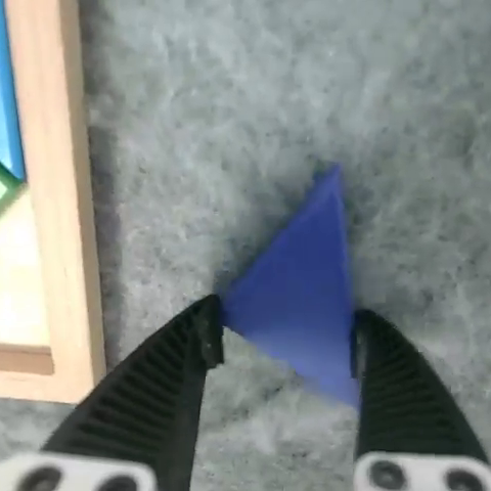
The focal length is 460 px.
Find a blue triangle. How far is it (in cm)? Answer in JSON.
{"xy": [289, 306], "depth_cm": 11.2}
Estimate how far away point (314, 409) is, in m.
0.14
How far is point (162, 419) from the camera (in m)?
0.09
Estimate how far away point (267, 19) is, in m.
0.09
